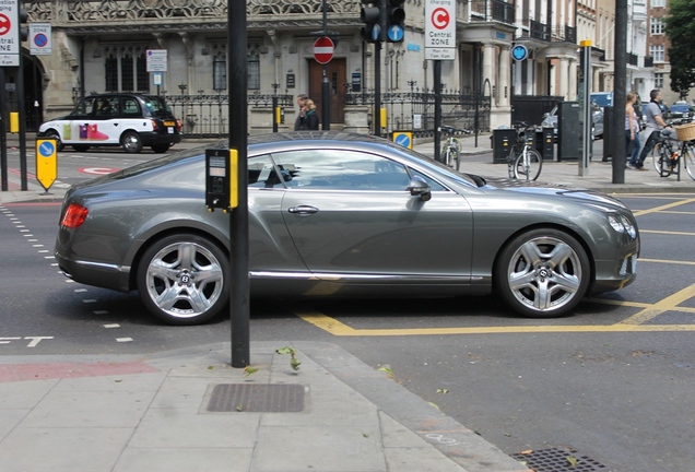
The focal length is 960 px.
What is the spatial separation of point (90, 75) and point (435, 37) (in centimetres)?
2597

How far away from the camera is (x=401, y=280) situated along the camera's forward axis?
7.50m

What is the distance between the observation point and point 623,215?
7824 millimetres

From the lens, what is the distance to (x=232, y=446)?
453 cm

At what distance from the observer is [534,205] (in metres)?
7.55

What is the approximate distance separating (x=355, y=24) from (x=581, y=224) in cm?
2936

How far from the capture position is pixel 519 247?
751cm

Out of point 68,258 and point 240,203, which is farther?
point 68,258

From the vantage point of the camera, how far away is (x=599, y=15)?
73.1 m

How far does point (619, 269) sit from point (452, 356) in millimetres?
1907

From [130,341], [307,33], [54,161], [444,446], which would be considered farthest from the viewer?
[307,33]

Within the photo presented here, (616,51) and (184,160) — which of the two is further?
(616,51)

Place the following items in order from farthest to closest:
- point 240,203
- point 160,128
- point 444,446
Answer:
point 160,128, point 240,203, point 444,446

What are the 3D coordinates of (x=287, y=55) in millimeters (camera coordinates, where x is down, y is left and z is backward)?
(-7122, 2345, -37750)

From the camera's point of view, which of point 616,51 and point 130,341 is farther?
point 616,51

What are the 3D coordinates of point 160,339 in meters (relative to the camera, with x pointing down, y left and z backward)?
(0.76, 1.38, -7.08)

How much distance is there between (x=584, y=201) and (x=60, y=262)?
4.25m

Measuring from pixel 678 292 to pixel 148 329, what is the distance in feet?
15.4

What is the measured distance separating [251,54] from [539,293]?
32.3 metres

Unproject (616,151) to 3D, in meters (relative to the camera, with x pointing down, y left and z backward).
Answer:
(-1.62, -5.15, -18.33)

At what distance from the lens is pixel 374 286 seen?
749 cm

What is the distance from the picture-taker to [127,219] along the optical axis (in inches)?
292

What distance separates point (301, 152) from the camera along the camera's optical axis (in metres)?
7.70
